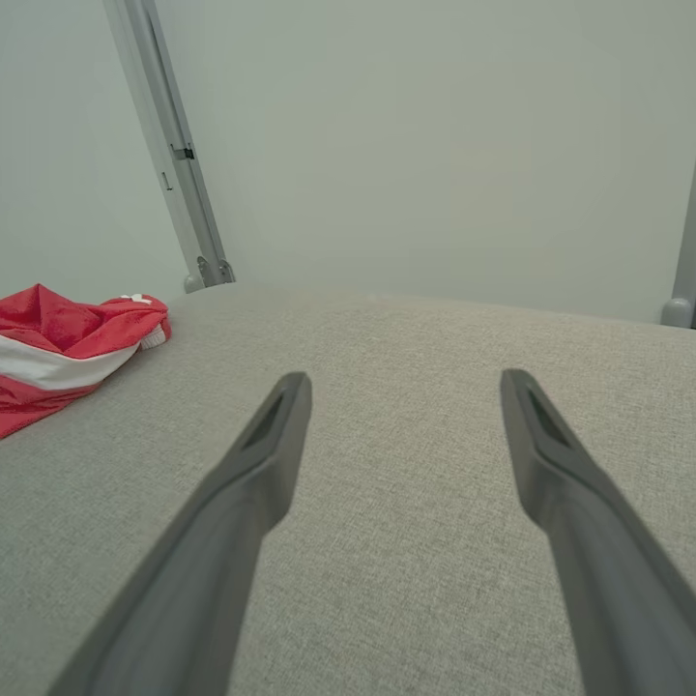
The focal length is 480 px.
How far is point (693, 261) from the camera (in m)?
0.691
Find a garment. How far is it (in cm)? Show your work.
Location: (46, 341)
Edges: (30, 288), (81, 396)
Size in pixels = sqrt((81 - 30)^2 + (396 - 288)^2) = 119 px
Real size ≈ 10.2 cm
Depth = focal length * real size / size in pixels = 480 * 10.2 / 119 = 41.1 cm
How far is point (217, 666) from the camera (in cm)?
6.0
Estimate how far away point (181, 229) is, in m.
1.036
